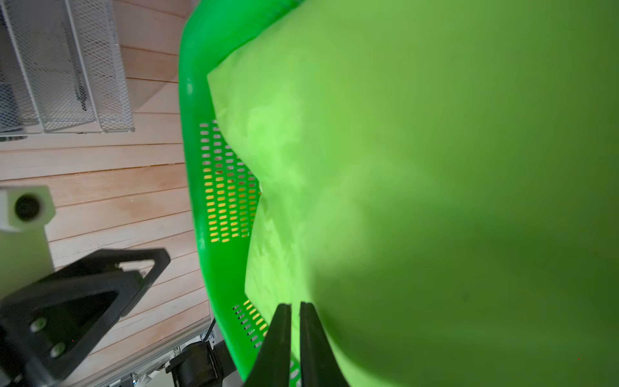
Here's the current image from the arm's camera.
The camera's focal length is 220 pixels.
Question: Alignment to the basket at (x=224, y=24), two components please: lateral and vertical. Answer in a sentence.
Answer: To center the basket at (x=224, y=24) on the tool axis, the gripper moves 5.2 cm left and 11.6 cm up.

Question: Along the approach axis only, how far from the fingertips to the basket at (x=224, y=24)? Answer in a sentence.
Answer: Counting only the direction the gripper points, the basket at (x=224, y=24) is ahead of the jaw tips by 11.2 cm.

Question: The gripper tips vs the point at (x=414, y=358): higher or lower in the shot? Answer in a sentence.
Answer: In the shot, the gripper tips appear higher than the point at (x=414, y=358).

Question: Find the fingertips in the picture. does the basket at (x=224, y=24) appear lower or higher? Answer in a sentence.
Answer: In the picture, the basket at (x=224, y=24) appears higher than the fingertips.

